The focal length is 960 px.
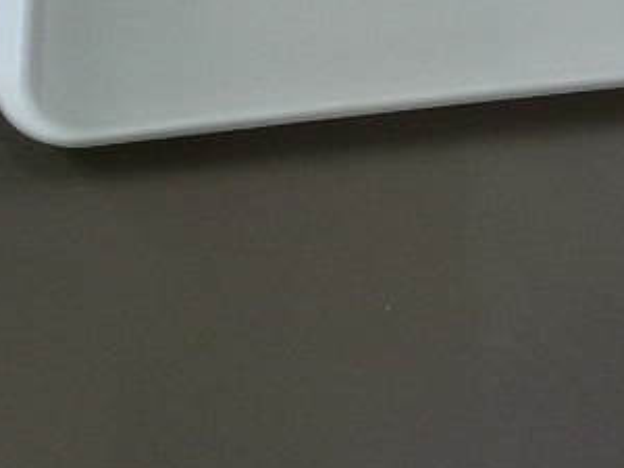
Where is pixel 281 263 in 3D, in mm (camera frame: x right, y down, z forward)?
(-10, 9, 311)

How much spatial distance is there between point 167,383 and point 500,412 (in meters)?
0.103

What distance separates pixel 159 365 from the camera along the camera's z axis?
0.311m

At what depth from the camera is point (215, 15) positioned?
33.6 centimetres

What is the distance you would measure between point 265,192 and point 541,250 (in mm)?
89

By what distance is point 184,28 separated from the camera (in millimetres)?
337

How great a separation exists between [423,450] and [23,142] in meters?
0.173

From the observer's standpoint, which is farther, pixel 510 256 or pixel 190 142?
pixel 190 142

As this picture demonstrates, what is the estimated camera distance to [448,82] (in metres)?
0.314

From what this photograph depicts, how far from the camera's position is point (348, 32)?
12.79 inches

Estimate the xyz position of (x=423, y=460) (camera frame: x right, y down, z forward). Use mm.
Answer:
(32, 66, 291)

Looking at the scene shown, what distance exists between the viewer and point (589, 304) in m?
0.292

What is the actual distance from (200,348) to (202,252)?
3.1 centimetres

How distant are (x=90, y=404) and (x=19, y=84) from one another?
0.382ft

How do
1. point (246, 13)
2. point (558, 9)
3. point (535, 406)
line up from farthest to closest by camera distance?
point (246, 13) → point (558, 9) → point (535, 406)

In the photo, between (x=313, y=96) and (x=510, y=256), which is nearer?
(x=510, y=256)

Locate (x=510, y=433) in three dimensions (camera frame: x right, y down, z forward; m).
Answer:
(0.057, 0.057, 0.288)

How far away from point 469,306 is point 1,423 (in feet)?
0.511

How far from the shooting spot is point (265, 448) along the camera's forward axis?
300 mm

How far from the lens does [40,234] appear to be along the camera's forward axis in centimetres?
32.9

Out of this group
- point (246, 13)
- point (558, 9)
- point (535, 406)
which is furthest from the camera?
point (246, 13)

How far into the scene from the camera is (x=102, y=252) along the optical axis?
323 millimetres

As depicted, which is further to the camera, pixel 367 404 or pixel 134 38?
pixel 134 38
